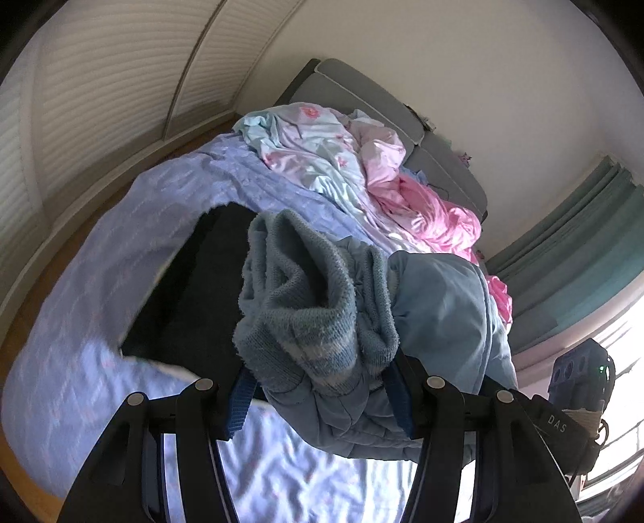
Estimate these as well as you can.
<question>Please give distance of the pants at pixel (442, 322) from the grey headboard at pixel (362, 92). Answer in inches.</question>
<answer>68.1</answer>
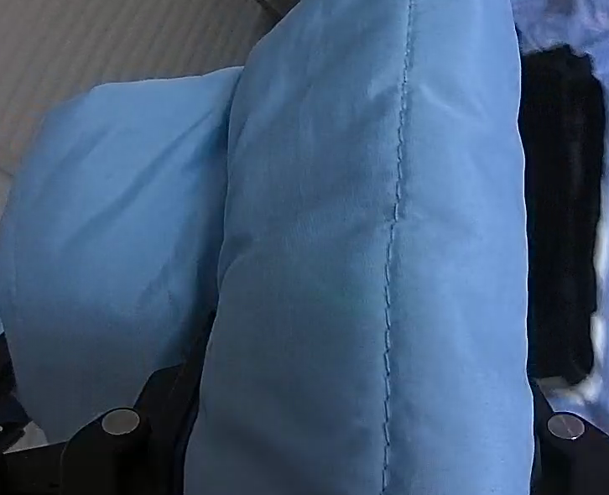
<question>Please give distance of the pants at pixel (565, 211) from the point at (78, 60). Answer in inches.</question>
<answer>42.4</answer>
